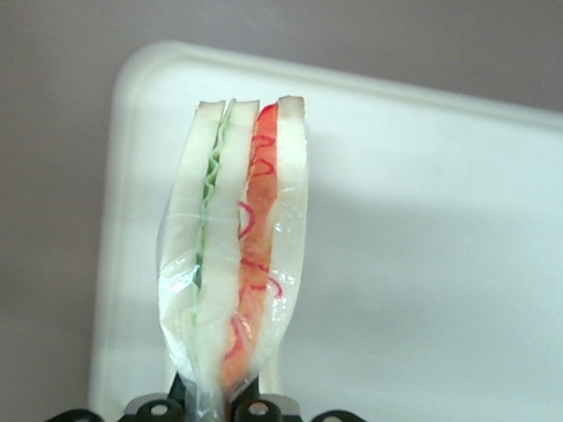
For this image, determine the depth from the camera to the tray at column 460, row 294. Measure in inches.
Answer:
11.6 inches.
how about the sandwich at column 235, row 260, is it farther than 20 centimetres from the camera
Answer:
Nope.
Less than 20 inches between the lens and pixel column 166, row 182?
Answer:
Yep.
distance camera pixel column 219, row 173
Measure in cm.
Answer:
15.1 centimetres.
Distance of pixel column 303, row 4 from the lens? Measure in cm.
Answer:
25.5 centimetres.
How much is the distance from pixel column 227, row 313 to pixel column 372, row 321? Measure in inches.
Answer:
7.5 inches.
